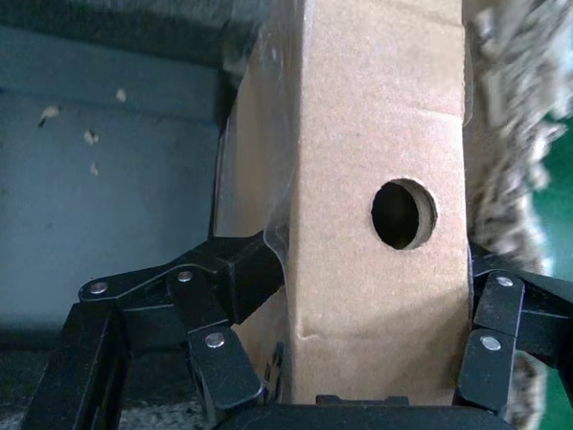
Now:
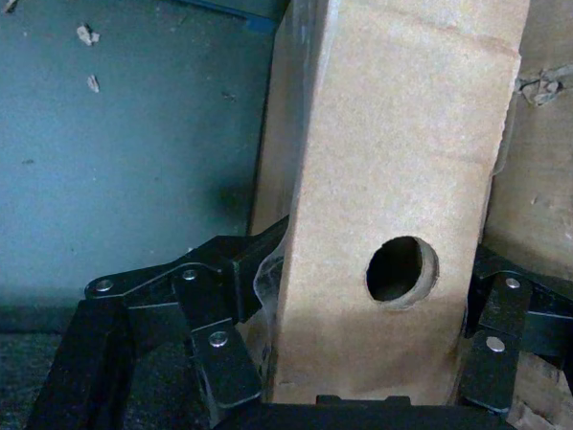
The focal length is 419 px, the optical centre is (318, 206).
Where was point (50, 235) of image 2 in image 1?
[61, 276]
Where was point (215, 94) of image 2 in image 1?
[180, 171]
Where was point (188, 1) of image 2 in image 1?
[159, 111]
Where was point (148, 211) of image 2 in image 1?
[132, 256]
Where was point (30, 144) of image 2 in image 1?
[49, 212]
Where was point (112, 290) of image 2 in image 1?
[107, 292]
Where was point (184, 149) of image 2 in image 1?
[158, 211]
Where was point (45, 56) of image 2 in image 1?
[62, 152]
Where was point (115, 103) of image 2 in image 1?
[109, 181]
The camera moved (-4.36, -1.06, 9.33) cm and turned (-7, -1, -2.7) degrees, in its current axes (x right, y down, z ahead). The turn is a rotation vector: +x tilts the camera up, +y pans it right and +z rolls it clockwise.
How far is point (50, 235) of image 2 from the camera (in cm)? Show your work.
In image 1: (61, 276)
Lens distortion: small
Without the rotation = (61, 276) rotated by (7, 1, 2.7) degrees = (72, 212)
Parallax in y = 212 − 235 = -23 px
Pixels from centre = 212 − 206 = 6 px
Depth = (focal length × move down − pixels from centre × move ahead) / parallax = (419 × (-1.06) − 6 × 9.33) / (-23) = (-444.14 − 55.98) / (-23) = -500.12 / (-23) = 21.7 cm
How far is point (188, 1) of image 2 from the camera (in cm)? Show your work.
In image 1: (159, 111)
Lens distortion: small
Without the rotation = (159, 111) rotated by (7, 1, 2.7) degrees = (168, 49)
Parallax in y = 49 − 1 = 48 px
Pixels from centre = 49 − 206 = -157 px
Depth = (focal length × move down − pixels from centre × move ahead) / parallax = (419 × (-1.06) − (-157) × 9.33) / 48 = (-444.14 − (-1464.81)) / 48 = 1020.67 / 48 = 21.3 cm
